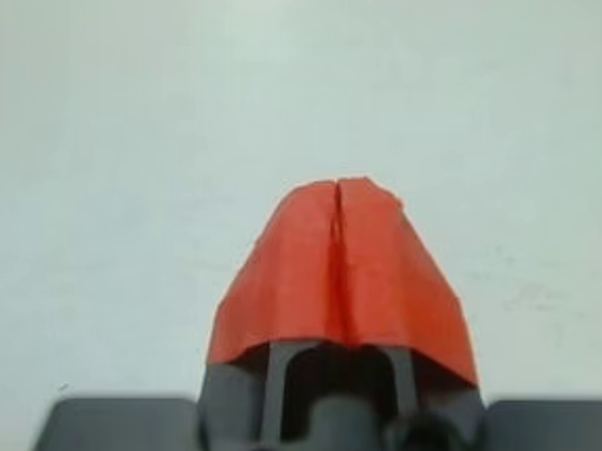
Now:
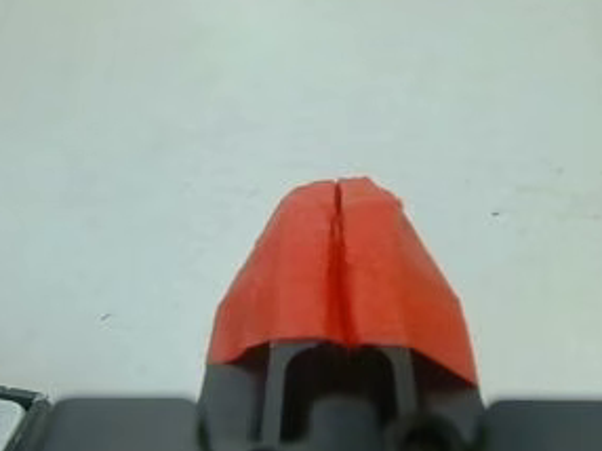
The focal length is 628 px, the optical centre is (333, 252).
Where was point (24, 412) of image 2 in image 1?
out of view
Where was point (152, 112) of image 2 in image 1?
[129, 182]
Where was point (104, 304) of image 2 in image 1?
[64, 375]
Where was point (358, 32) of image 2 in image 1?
[333, 111]
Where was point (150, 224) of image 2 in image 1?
[116, 295]
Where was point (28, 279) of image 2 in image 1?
out of view
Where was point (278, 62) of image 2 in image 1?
[255, 137]
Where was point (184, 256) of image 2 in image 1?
[145, 329]
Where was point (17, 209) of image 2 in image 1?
out of view
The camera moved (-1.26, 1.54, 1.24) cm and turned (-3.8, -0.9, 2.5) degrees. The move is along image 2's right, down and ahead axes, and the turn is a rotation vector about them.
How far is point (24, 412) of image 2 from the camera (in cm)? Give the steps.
In image 1: out of view, so can't triangulate
Estimated depth ~ 17.3 cm
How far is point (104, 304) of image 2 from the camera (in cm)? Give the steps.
In image 1: (64, 375)
Lens distortion: small
Without the rotation = (64, 375) rotated by (3.8, 0.9, -2.5) degrees = (83, 343)
Shift in y = 343 - 304 = 39 px
Pixels from centre = 343 - 252 = 91 px
Depth = (focal length * move down - pixels from centre * move ahead) / shift = (628 * 1.54 - 91 * 1.24) / 39 = (967.12 - 112.84) / 39 = 854.28 / 39 = 21.9 cm
